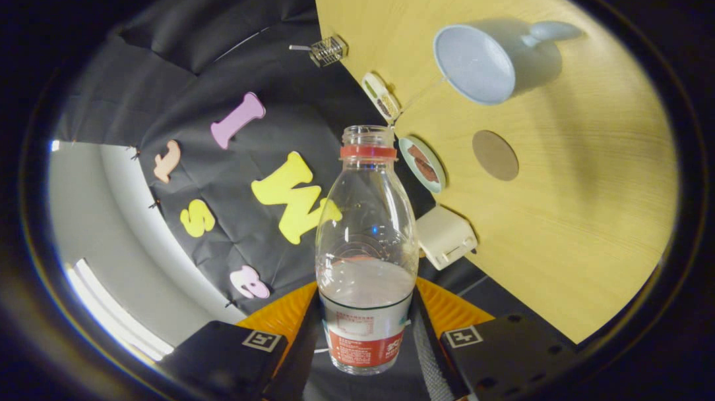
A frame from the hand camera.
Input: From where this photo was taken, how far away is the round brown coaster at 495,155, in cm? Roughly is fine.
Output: It's roughly 28 centimeters from the lens.
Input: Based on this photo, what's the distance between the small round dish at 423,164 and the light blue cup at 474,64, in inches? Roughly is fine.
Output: Somewhere around 19 inches.
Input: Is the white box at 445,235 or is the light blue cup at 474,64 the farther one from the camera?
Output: The white box is more distant.
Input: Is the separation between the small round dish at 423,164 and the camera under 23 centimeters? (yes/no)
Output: No.
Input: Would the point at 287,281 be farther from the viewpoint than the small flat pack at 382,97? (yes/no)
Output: Yes.
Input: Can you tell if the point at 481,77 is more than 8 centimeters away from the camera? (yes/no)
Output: Yes.
